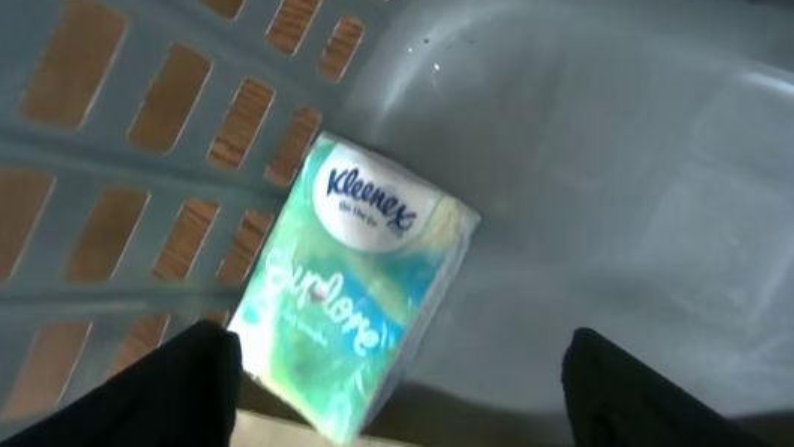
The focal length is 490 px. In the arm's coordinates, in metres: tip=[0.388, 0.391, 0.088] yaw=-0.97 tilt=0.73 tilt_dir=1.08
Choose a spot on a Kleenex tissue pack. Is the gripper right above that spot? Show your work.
Kleenex tissue pack: pixel (357, 281)
Spot straight below the gripper: (468, 320)
Error right in the picture ≈ -0.025 m
Error up in the picture ≈ 0.012 m
Picture right, in the arm's axes = (cos(yaw), sin(yaw)) = (cos(-0.97), sin(-0.97)) = (0.565, -0.825)
Picture up, in the arm's axes = (-sin(yaw), cos(yaw)) = (0.825, 0.565)
Move = error right · picture right + error up · picture up = -0.025 · (0.565, -0.825) + 0.012 · (0.825, 0.565) = (-0.004, 0.027) m
New position = tip + move = (0.388, 0.391) + (-0.004, 0.027) = (0.384, 0.418) m
Length of the move = √((-0.004)² + 0.027²) = 0.027 m
Lined up (within 0.02 m)? 0.027 ≥ 0.02, so no
